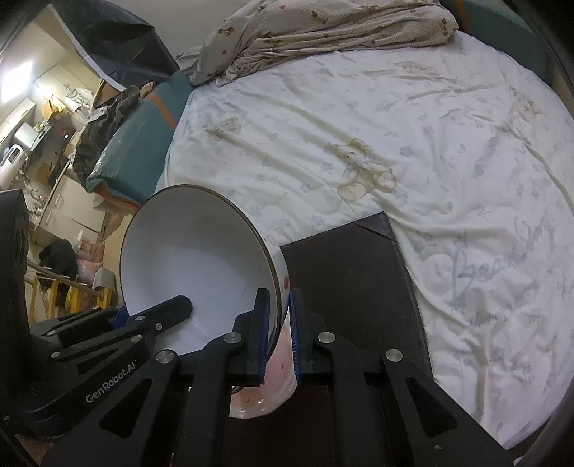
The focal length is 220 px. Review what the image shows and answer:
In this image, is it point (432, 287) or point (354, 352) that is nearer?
point (354, 352)

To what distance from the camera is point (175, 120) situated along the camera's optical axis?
769mm

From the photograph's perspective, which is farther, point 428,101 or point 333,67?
point 333,67

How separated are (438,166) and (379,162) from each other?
101 mm

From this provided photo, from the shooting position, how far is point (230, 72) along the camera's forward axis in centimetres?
80.6

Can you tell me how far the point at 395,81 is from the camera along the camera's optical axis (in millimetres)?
370

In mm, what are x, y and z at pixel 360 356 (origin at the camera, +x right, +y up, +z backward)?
(29, -42, -67)

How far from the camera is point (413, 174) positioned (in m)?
0.282

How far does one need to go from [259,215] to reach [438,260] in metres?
0.302

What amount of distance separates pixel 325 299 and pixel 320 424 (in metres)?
0.180

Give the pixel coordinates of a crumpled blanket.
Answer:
(323, 28)

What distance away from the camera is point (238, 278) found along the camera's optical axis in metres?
0.143

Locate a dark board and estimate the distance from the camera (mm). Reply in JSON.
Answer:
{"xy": [352, 272], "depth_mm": 286}

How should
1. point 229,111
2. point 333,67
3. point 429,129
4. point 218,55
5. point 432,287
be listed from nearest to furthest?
1. point 432,287
2. point 429,129
3. point 333,67
4. point 229,111
5. point 218,55

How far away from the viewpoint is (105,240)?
188.5 cm

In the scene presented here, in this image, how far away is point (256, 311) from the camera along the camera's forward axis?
0.094 m

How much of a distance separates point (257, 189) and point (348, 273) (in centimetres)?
23.8

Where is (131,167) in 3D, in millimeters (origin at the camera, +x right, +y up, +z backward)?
(-414, 202, -500)

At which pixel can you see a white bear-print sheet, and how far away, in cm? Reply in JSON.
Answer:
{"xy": [430, 125], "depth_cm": 29.3}

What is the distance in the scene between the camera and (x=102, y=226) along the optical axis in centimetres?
200.5
